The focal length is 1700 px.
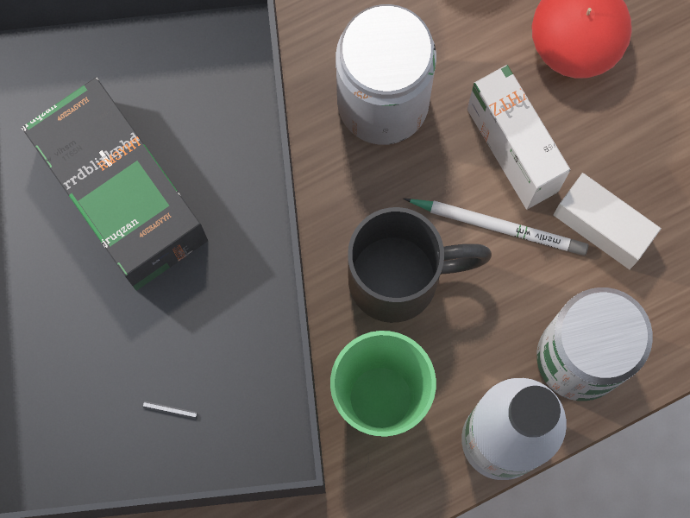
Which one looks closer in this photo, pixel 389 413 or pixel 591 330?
pixel 591 330

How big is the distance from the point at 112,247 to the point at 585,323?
0.337 meters

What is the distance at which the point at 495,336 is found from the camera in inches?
49.89

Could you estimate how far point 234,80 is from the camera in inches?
51.18

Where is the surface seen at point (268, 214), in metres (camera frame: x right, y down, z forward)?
(-0.057, -0.033, 1.281)

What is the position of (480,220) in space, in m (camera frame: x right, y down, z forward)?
(0.101, -0.029, 1.273)

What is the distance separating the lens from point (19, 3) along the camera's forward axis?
1252 mm

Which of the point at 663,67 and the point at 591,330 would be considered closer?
the point at 591,330

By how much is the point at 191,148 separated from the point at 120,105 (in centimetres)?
6.4

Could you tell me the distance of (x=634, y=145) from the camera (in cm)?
129.3

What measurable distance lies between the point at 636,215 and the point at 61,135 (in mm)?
420

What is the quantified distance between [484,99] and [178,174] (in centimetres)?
24.0

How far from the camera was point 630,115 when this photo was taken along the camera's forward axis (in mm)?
1297

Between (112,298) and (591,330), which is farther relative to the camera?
(112,298)

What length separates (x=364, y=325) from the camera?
126.9 centimetres

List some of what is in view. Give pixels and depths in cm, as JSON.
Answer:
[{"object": "block", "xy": [606, 221], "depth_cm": 124.0}, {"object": "jar", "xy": [385, 73], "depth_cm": 116.2}]

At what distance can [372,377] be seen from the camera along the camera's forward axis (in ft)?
4.127

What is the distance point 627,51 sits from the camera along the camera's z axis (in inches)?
51.42
